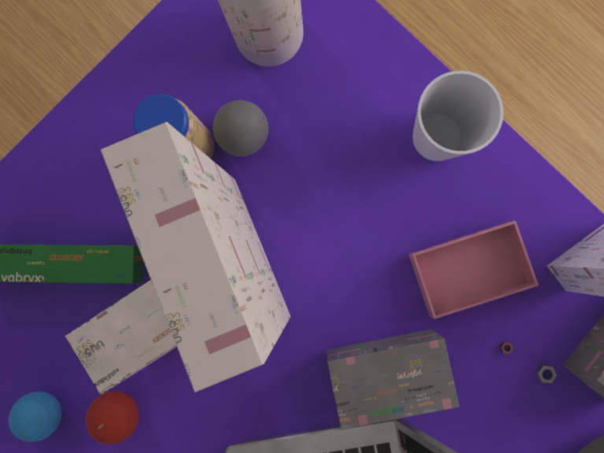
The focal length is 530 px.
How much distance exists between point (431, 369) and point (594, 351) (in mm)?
195

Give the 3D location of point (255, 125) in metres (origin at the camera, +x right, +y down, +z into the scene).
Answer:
(-0.054, -0.117, 0.619)

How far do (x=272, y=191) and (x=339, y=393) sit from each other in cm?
25.6

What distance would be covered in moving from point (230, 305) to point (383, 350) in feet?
0.862

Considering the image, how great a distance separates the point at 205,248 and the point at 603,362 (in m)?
0.460

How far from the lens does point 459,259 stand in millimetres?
656

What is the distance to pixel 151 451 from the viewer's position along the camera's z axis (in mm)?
662

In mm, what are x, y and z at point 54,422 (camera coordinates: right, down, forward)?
(-292, 232, 634)

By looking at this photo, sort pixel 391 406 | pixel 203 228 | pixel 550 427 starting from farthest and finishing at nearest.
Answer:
pixel 550 427 > pixel 391 406 > pixel 203 228

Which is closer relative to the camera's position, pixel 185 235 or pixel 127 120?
pixel 185 235

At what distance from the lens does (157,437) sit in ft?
2.174

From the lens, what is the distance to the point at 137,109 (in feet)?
1.799

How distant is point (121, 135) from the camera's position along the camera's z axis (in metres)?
0.686

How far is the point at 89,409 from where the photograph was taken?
24.54 inches

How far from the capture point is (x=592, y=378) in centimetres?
57.4

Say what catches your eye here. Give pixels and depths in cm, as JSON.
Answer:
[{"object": "cup", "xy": [456, 116], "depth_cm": 65.2}, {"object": "box", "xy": [199, 253], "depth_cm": 37.7}, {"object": "nut", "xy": [550, 376], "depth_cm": 64.1}, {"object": "ball", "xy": [35, 417], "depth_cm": 61.7}]

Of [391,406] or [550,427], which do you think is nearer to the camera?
[391,406]

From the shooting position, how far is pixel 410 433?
597 mm
